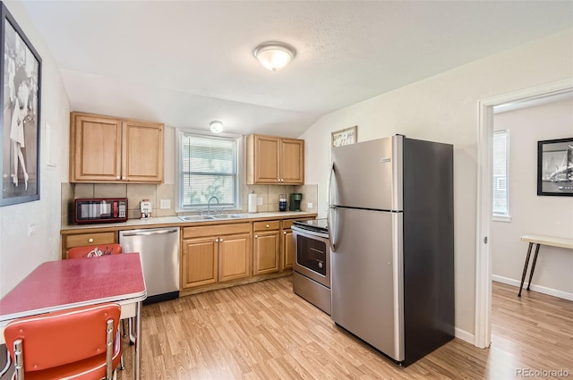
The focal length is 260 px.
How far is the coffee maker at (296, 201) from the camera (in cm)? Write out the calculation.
Endpoints: (295, 192), (295, 211)
True size: about 32.3 cm
Size in the image = 211 - 192 = 19 px
Depth = focal length * true size / size in the image = 260 * 32.3 / 19 = 442.0 cm
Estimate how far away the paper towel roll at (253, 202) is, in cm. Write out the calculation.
Endpoints: (252, 192), (252, 212)
True size: about 33.1 cm
Size in the image = 212 - 192 = 20 px
Depth = focal length * true size / size in the image = 260 * 33.1 / 20 = 430.3 cm
